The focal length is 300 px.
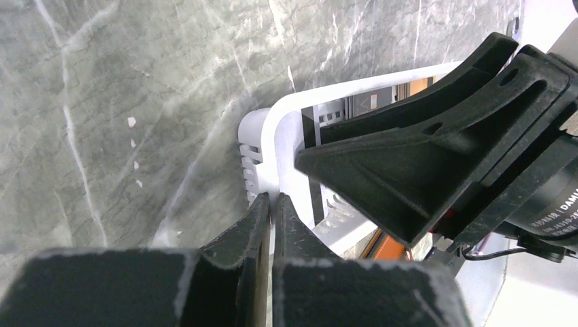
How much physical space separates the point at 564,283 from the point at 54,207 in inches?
54.23

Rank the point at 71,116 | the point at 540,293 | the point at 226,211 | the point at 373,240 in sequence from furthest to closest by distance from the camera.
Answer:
the point at 540,293, the point at 373,240, the point at 226,211, the point at 71,116

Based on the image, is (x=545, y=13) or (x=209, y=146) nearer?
(x=209, y=146)

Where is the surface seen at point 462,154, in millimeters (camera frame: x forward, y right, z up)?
(131, 78, 5)

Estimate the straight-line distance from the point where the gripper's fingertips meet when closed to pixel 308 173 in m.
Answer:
0.036

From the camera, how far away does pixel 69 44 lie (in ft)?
0.375

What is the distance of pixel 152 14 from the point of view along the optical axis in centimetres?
13.2

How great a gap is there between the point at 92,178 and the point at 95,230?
24 mm

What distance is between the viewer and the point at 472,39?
1.291 feet

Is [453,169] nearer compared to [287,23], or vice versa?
[453,169]

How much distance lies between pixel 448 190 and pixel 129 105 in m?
0.153

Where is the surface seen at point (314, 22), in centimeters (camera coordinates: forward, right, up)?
(19.8, 1.8, 9.7)

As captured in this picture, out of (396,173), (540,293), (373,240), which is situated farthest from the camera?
(540,293)

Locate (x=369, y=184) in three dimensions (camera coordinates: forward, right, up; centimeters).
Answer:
(16.3, 4.5, -1.1)

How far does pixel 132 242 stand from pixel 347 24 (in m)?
0.203

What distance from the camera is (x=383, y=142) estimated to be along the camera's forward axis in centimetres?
14.5

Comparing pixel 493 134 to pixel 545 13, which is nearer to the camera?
pixel 493 134

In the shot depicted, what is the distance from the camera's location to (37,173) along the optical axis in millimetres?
115

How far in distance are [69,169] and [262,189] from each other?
0.082m

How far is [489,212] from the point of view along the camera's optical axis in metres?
0.134

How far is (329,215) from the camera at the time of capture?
0.696ft

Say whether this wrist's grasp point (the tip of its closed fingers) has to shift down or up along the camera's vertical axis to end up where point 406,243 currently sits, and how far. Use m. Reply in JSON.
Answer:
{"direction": "down", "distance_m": 0.024}

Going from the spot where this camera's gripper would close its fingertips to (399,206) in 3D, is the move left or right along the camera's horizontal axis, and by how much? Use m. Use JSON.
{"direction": "right", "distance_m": 0.066}

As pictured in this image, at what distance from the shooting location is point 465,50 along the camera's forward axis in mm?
384

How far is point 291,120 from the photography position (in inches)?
7.03

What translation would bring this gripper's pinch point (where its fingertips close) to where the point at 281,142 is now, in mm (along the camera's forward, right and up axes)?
(28, 2, 31)

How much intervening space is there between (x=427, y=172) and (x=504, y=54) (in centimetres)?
7.2
